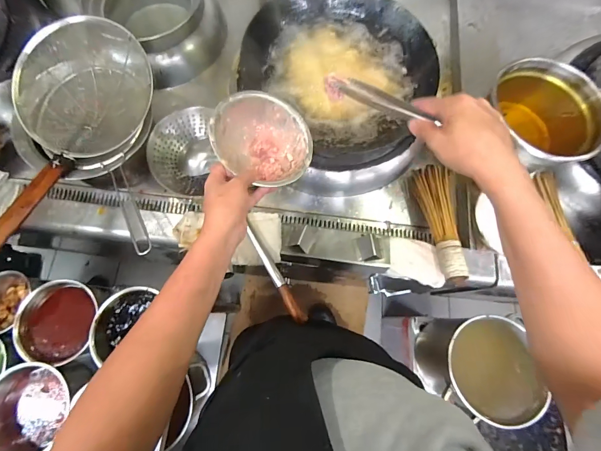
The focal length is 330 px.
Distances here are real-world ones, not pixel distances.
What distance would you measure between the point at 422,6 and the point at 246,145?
32.25 inches

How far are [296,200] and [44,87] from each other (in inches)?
29.13

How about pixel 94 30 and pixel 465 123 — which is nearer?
pixel 465 123

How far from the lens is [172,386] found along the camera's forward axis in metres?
0.349

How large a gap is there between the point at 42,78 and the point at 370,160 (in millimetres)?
743

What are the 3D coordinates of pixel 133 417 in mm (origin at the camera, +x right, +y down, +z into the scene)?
(-152, 173, 307)

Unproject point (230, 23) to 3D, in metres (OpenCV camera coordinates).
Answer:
(-0.216, -0.622, 0.974)

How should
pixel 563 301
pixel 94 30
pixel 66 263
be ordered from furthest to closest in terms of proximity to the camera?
pixel 66 263 > pixel 94 30 > pixel 563 301

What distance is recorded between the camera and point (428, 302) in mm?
1501

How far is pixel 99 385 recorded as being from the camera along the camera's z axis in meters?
0.320

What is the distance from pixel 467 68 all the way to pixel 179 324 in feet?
3.184

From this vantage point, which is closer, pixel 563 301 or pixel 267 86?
pixel 563 301

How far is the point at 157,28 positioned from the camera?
86.0 centimetres

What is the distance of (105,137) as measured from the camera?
690 millimetres

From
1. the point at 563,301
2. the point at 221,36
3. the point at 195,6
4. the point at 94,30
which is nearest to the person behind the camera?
the point at 563,301

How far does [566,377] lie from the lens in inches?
13.63

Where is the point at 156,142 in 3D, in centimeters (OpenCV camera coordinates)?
(-34.3, -19.9, 76.4)

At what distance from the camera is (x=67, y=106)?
702 millimetres

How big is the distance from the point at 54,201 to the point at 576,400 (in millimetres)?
952

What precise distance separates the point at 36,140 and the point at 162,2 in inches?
22.45

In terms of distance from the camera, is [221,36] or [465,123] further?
[221,36]

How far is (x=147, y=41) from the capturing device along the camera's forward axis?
780mm

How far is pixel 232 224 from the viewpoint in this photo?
0.428m
